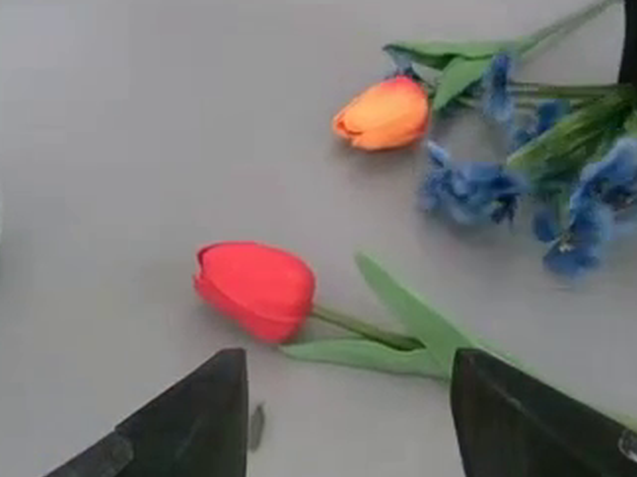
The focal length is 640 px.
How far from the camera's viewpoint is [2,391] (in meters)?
0.23

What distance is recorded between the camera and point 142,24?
0.38m

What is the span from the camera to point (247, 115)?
337 mm

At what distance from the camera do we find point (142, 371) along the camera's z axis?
24.2cm

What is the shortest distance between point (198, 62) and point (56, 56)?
7.9 cm

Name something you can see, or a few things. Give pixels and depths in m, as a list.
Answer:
- blue blossoms (574, 237): 0.286 m
- red tulip (253, 288): 0.239 m

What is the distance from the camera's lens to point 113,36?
0.37 meters

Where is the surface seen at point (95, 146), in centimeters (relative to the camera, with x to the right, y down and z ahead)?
(-11.0, -4.5, 31.3)

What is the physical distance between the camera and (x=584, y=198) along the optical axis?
0.922 ft

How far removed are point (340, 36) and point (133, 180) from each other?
0.16 metres

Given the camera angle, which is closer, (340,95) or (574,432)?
(574,432)

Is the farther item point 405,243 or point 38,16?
point 38,16

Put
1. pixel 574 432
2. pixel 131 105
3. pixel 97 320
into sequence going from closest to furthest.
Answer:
pixel 574 432 → pixel 97 320 → pixel 131 105

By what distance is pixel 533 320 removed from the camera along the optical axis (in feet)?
0.90

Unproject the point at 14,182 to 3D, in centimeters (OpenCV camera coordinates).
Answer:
(-14.3, -2.6, 29.5)

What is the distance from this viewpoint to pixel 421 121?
31.5 cm

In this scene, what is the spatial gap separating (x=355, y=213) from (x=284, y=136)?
0.06 m

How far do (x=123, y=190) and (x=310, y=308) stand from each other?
114 millimetres
